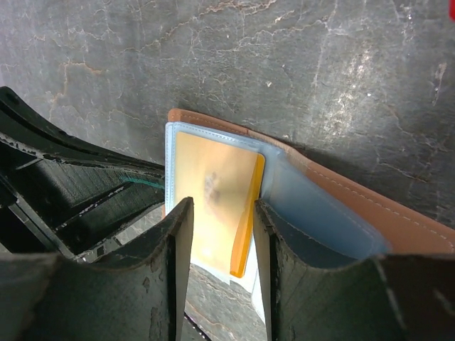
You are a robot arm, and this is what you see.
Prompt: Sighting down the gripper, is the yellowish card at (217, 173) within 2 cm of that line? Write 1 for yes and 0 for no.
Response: 1

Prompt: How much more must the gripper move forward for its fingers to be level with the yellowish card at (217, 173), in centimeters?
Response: 1.5 cm.

